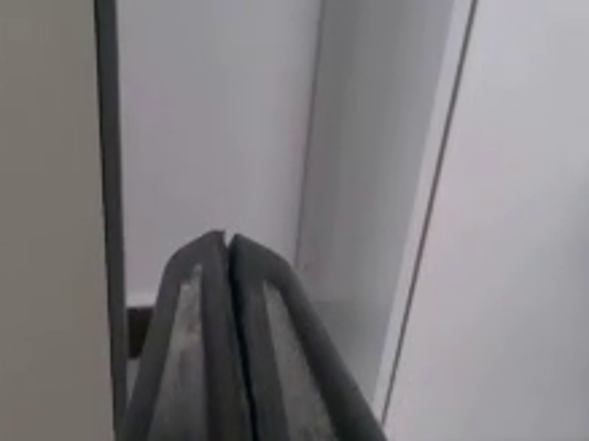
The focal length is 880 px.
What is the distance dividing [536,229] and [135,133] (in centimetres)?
34.1

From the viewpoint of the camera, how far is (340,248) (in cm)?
65.9

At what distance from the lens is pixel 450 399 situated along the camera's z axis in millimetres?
609

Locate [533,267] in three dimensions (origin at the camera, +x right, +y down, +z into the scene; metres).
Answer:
(0.141, 0.030, 0.555)

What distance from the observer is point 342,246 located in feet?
2.13

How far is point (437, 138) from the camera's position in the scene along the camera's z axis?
48.8cm

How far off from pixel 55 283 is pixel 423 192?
212 mm

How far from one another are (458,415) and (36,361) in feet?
0.96

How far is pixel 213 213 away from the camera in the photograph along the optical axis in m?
0.78

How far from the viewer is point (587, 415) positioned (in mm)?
648

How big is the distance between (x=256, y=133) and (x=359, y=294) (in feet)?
0.64

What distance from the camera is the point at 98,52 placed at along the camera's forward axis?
41.6 cm

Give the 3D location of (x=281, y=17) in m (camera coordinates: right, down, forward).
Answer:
(-0.014, -0.154, 0.696)

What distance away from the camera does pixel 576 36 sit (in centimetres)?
47.3

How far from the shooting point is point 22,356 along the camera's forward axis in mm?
506

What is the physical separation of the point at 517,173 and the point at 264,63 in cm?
26.7

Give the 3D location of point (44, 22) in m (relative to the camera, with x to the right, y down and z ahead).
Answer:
(-0.116, -0.091, 0.401)

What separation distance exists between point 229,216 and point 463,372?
0.895ft
